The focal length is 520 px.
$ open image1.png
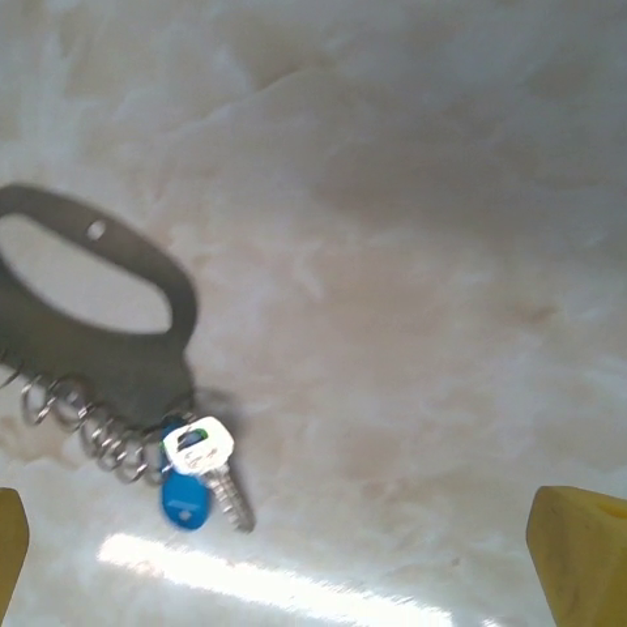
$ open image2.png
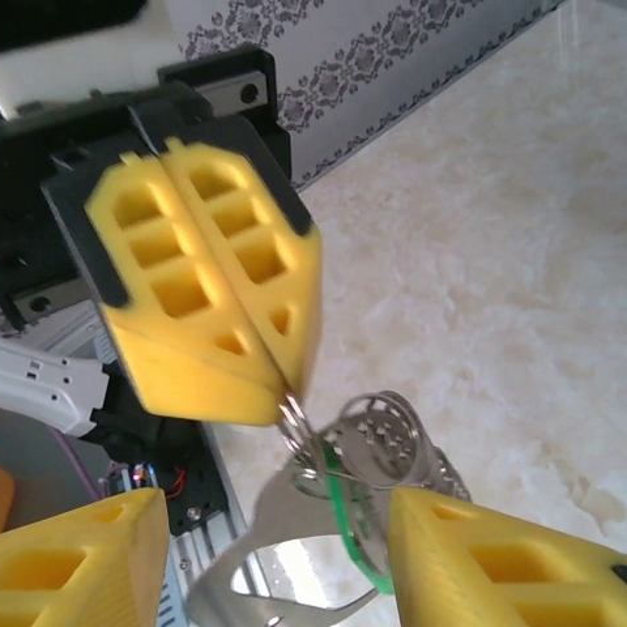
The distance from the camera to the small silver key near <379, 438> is 0.12 meters.
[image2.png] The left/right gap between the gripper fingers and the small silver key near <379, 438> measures 0.02 meters to the right.
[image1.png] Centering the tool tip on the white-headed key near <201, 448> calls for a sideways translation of 0.03 meters to the left.
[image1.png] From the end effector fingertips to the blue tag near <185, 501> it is 0.13 meters.
